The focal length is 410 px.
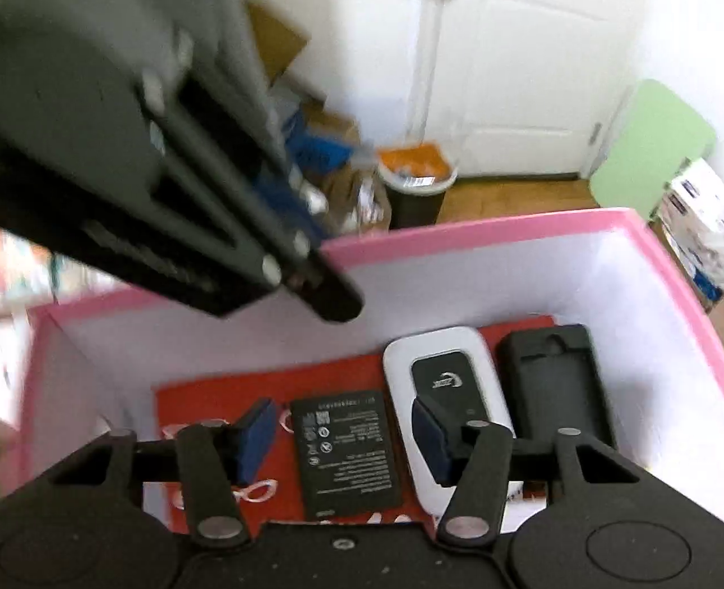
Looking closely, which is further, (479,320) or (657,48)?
(657,48)

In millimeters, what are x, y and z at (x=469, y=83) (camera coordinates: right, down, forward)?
(332, -642, 1135)

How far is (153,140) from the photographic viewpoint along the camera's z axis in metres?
0.075

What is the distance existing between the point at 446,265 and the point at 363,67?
1.046 meters

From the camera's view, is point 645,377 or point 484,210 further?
point 484,210

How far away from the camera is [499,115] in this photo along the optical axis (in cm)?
124.4

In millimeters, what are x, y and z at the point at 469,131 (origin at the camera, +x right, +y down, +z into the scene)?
(354, -538, 1275)

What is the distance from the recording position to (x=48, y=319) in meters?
0.134

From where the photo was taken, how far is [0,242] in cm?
83.1

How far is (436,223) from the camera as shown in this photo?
132.1cm

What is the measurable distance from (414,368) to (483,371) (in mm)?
39

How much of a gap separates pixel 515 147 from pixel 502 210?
0.242 metres

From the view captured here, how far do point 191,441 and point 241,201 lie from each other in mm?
56

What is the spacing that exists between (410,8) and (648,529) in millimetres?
1180

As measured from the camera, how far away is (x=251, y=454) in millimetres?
97

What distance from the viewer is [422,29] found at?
973mm

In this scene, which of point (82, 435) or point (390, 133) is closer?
point (82, 435)

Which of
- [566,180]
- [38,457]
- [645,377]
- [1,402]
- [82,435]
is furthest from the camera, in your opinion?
[566,180]

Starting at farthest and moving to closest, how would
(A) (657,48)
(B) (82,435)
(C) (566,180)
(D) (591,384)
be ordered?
1. (C) (566,180)
2. (A) (657,48)
3. (D) (591,384)
4. (B) (82,435)

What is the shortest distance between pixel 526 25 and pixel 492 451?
132.1 cm

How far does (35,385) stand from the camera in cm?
11.7

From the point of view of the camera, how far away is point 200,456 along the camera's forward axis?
0.249ft

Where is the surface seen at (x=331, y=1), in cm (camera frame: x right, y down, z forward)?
(-6.7, -73.9, 86.7)
